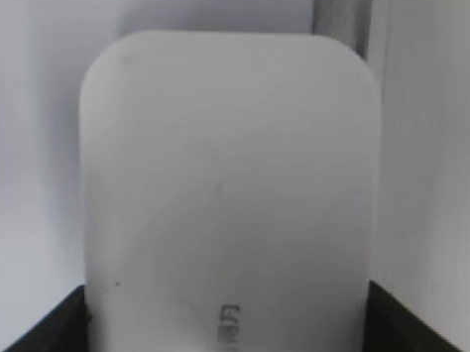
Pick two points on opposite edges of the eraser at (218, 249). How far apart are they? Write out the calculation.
Real size ≈ 5.8 cm
Endpoints: (85, 249), (370, 249)
Size in pixels = 370 − 85 = 285 px
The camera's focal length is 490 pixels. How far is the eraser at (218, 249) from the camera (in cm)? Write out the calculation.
Depth = focal length × real size / size in pixels = 490 × 5.8 / 285 = 10.0 cm
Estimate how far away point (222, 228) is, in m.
0.097
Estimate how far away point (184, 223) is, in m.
0.097
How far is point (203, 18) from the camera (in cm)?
12.2
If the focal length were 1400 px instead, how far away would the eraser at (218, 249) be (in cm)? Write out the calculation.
Depth = focal length × real size / size in pixels = 1400 × 5.8 / 285 = 28.5 cm
